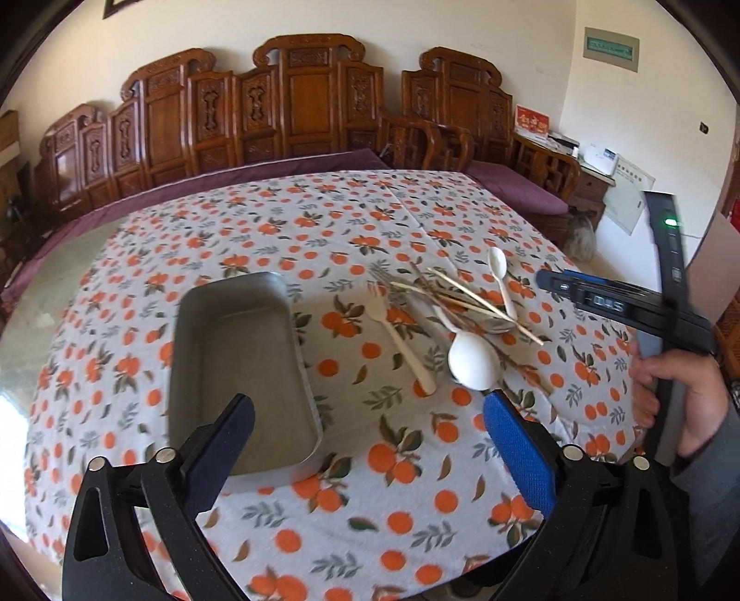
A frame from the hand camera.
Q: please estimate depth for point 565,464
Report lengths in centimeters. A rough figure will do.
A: I'd say 6 cm.
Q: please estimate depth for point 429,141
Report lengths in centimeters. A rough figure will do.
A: 77 cm from the camera.
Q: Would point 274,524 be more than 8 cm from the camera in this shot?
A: yes
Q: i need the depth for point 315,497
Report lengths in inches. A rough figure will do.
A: 8 in from the camera.
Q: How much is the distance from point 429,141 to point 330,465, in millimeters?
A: They're about 903 mm apart.
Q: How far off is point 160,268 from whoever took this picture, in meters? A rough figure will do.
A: 0.38 m from the camera.
